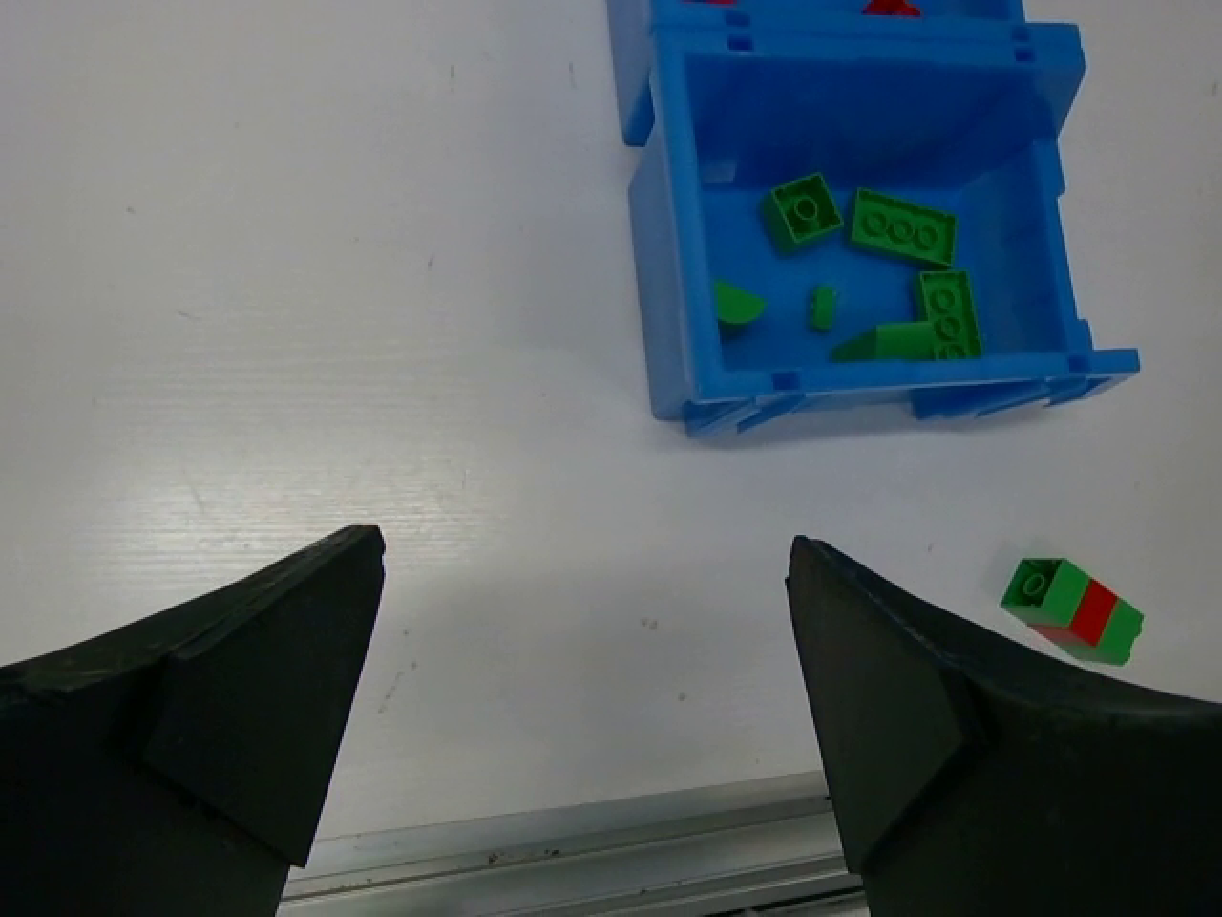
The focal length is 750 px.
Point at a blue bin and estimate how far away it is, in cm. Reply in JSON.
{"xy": [948, 125], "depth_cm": 37.1}
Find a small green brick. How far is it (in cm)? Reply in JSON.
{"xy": [1045, 591], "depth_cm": 39.4}
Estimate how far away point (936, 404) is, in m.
0.395
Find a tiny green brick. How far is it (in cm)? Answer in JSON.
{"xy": [825, 297], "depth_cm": 40.4}
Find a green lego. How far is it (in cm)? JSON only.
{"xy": [888, 224], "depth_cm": 41.5}
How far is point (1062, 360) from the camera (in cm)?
31.1
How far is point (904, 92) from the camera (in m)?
0.339
